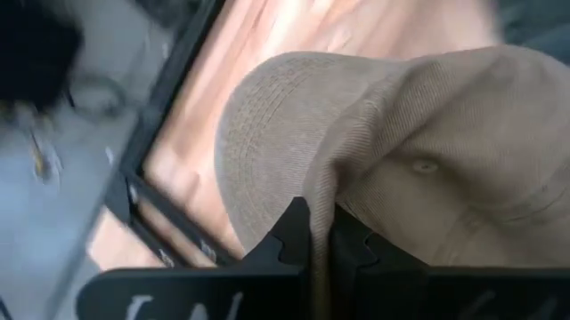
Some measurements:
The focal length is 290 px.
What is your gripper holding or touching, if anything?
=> Your gripper is pinching a fold of a tan cap.
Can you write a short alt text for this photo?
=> A robot gripper's view of a tan cap above a blurred wooden surface.
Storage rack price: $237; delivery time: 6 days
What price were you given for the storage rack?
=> $237
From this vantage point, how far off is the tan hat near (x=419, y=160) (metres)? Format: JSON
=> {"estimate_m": 0.138}
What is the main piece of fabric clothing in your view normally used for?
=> Wearing on the head
